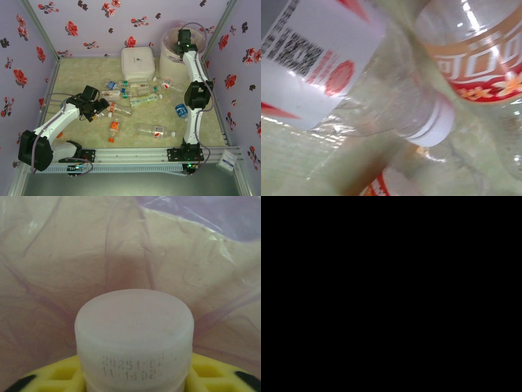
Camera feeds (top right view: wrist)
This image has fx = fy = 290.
Question: Which way, up or down in its own camera frame, should the end effector shift to point directly at the red-label bottle at x=297, y=55?
Answer: up

Question: How far should the end effector advance along its axis to be level with the red-label bottle at x=297, y=55 (cm)? Leave out the unit.
Answer: 1.2

Question: How far do I shift left or right to line up with the red-label bottle at x=297, y=55 (cm)?
Answer: left 3.1

